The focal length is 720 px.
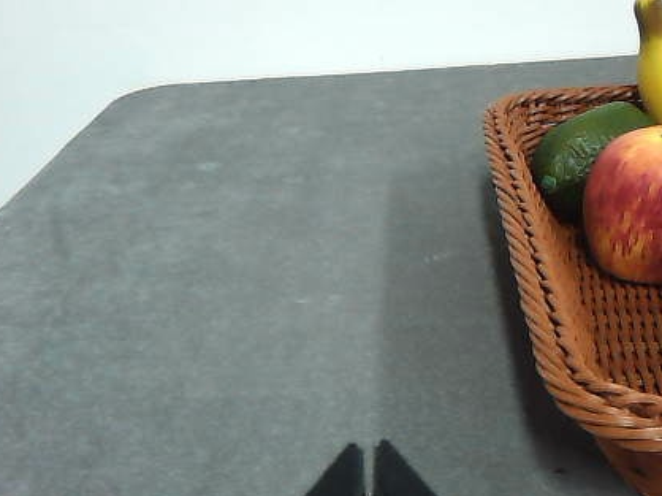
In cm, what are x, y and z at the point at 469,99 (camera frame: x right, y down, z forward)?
(12.1, -12.9, 62.8)

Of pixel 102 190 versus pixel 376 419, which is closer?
pixel 376 419

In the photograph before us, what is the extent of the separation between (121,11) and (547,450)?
0.61 m

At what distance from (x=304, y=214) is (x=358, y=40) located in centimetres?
30.6

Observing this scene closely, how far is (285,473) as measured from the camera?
27.1 centimetres

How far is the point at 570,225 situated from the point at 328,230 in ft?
0.46

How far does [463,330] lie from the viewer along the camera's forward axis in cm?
33.7

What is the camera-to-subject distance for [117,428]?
0.30 m

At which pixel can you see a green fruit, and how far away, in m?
(583,151), 0.365 m

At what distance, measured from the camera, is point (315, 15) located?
2.284 ft

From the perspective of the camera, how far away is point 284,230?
44.2cm

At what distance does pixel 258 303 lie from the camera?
1.232 ft

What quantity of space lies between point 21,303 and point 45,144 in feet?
1.40

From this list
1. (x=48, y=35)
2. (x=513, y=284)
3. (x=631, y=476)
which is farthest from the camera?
(x=48, y=35)

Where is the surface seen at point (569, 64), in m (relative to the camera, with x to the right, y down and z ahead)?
(0.226, -0.174, 0.683)

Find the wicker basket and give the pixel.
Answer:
(596, 370)

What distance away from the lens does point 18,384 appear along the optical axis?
33.6cm

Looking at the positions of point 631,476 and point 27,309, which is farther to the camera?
point 27,309

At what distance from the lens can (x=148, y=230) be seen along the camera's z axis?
45.9 centimetres
